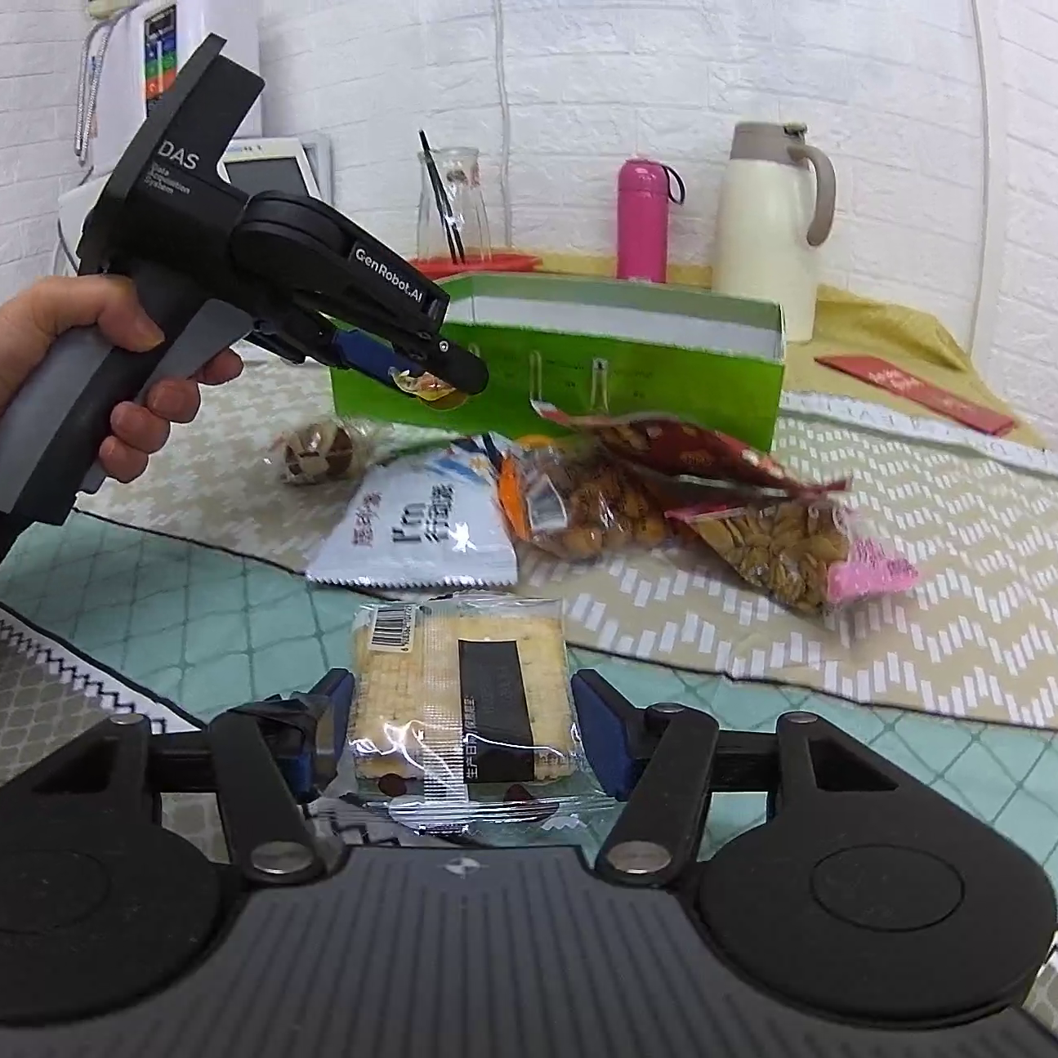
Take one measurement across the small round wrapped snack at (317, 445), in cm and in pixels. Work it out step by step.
Physical size ≈ 3.3 cm
Endpoints: (314, 421), (324, 482)
Size in the image = √((324 − 314)² + (482 − 421)²) = 62 px
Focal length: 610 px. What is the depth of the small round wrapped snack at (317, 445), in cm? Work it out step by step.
Depth = focal length × physical size / size in the image = 610 × 3.3 / 62 = 32.5 cm
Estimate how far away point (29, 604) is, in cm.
23.1
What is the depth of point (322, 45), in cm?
71.8
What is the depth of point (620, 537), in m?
0.241
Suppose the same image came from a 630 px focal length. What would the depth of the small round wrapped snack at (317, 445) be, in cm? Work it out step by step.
Depth = focal length × physical size / size in the image = 630 × 3.3 / 62 = 33.5 cm
